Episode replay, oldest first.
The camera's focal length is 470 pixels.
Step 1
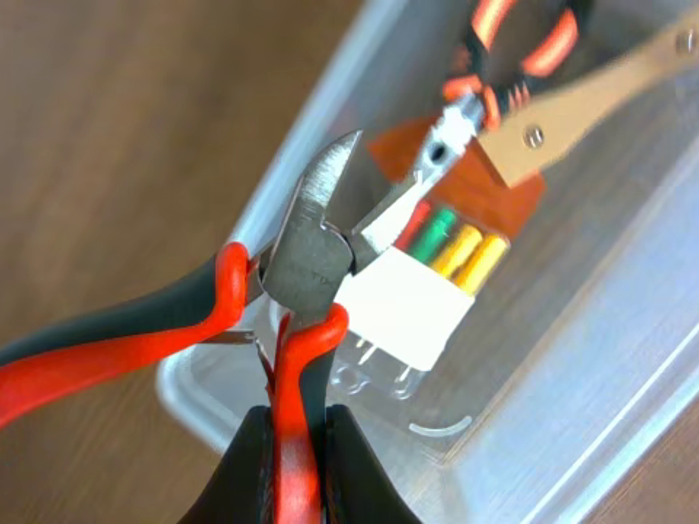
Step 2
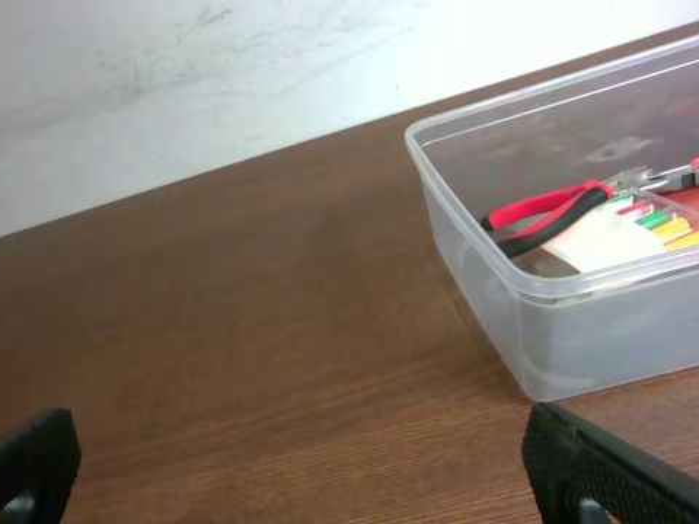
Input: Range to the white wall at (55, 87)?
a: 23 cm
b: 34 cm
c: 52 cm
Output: c
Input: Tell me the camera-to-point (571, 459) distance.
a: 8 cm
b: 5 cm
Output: a
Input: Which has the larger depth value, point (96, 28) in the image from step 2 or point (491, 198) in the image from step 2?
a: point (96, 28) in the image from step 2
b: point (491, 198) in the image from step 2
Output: a
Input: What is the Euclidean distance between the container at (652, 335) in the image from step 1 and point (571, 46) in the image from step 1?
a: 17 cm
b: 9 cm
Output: a
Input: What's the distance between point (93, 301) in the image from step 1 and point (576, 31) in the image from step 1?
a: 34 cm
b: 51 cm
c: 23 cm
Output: a
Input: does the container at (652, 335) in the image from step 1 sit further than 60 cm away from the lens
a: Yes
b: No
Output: b
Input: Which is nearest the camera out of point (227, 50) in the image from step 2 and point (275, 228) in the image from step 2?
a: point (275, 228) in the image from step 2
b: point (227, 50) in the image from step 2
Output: a
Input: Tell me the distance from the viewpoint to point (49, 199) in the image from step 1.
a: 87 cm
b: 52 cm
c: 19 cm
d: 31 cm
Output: d
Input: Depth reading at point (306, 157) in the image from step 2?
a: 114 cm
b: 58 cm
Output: b
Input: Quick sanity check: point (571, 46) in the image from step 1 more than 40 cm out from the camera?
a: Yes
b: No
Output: b
